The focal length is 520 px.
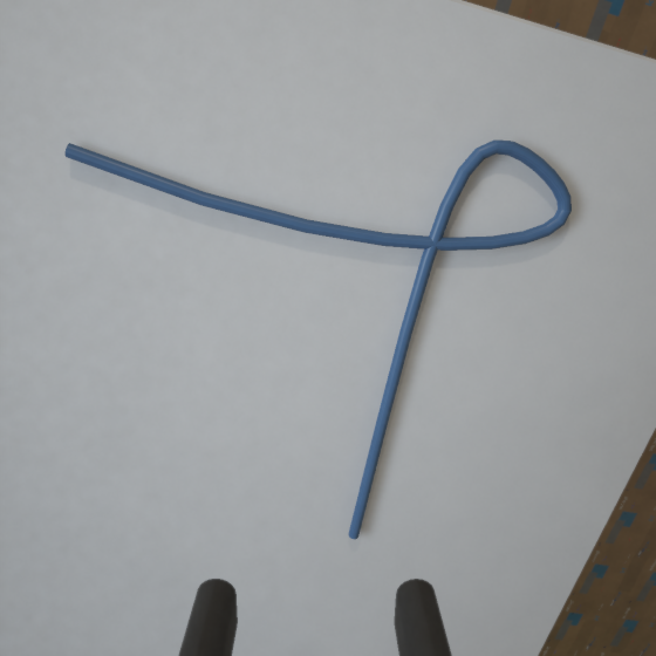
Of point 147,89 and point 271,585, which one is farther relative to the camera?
point 271,585

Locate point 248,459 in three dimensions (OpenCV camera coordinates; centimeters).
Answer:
(-4.8, 7.9, 31.1)

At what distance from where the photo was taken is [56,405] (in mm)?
290

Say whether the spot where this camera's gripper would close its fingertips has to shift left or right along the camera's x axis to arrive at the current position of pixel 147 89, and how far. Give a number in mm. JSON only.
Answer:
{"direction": "left", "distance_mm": 80}

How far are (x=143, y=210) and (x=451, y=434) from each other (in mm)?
215

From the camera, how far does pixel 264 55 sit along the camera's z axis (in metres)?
0.236

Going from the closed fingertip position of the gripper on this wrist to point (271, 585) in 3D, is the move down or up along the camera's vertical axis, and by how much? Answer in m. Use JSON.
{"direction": "down", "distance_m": 0.100}

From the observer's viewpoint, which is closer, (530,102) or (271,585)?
(530,102)

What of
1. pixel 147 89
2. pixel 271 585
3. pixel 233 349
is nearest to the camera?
pixel 147 89

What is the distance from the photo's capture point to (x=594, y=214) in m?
0.273

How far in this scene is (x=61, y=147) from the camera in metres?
0.243

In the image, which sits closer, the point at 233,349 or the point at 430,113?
the point at 430,113

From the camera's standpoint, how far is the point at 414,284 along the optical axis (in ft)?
0.903

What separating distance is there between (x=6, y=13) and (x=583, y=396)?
354 millimetres

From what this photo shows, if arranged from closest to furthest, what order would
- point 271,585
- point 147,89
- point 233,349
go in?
point 147,89 < point 233,349 < point 271,585

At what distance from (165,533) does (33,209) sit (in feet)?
0.675

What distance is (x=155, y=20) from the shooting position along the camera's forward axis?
8.97 inches

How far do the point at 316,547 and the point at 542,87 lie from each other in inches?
11.66

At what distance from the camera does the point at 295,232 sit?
0.265m

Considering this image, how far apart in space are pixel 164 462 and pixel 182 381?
55 millimetres

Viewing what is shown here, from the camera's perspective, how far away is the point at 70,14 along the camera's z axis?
225mm

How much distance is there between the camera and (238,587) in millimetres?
346

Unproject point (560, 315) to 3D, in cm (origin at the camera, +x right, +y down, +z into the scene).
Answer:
(13.1, -0.7, 29.2)

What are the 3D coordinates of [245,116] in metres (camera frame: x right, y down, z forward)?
(-0.039, -0.100, 0.244)

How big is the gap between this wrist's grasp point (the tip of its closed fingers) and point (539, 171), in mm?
221

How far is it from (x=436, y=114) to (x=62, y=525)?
1.047ft

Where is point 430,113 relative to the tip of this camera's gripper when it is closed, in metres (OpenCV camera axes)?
(0.053, -0.177, 0.112)
